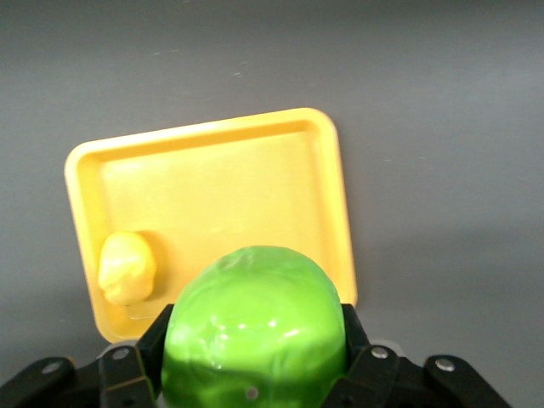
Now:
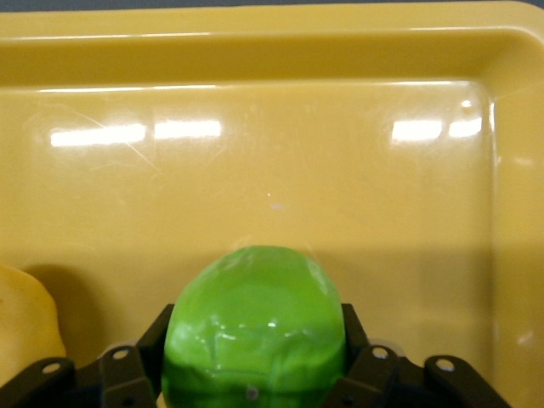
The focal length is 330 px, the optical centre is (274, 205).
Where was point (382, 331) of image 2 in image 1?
[280, 244]
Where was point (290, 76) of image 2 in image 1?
[226, 141]
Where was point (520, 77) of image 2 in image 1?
[317, 132]
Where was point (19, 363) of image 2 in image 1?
[143, 261]
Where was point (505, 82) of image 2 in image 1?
[314, 133]
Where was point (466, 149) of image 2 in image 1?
[305, 162]
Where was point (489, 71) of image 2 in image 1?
[307, 129]
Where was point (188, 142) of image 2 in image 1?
[188, 174]
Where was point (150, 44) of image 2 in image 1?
[167, 141]
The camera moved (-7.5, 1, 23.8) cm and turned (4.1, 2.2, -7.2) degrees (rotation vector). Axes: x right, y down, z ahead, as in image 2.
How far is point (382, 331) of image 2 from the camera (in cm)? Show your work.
Match in image 1: (280, 244)
Lens distortion: small
With the camera's turn undone = (280, 244) rotated by (-4.1, -2.2, 7.2) degrees = (261, 268)
Parallax in x = 261 - 382 = -121 px
Pixels from centre = 261 - 274 = -13 px
Depth = (focal length × move right - pixels from centre × move ahead) / parallax = (330 × (-7.5) - (-13) × 23.8) / (-121) = (-2475 - (-309.4)) / (-121) = -2165.6 / (-121) = 17.9 cm
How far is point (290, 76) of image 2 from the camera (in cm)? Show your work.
Match in image 1: (226, 141)
Lens distortion: small
With the camera's turn undone = (226, 141) rotated by (-4.1, -2.2, 7.2) degrees = (221, 159)
Parallax in y = 159 - 76 = 83 px
Pixels from centre = 159 - 205 = -46 px
Depth = (focal length × move down - pixels from centre × move ahead) / parallax = (330 × 1 - (-46) × 23.8) / 83 = (330 - (-1094.8)) / 83 = 1424.8 / 83 = 17.2 cm
